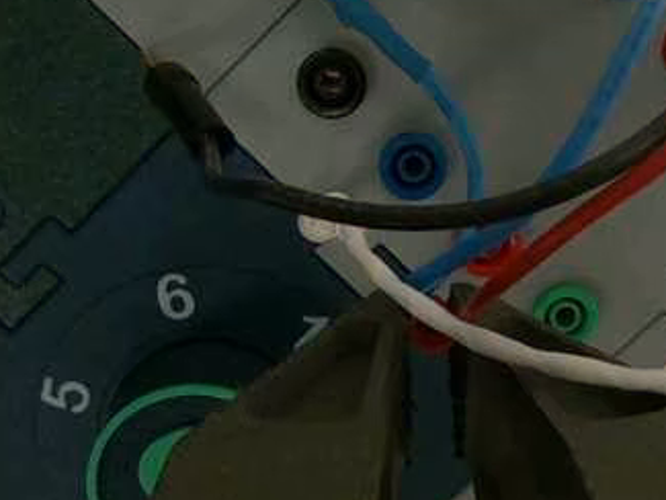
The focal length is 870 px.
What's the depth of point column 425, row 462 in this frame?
19 cm

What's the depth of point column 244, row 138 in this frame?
17 cm

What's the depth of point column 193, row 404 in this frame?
17 cm

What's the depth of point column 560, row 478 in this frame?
8 cm

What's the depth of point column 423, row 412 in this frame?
19 cm

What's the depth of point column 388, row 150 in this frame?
17 cm

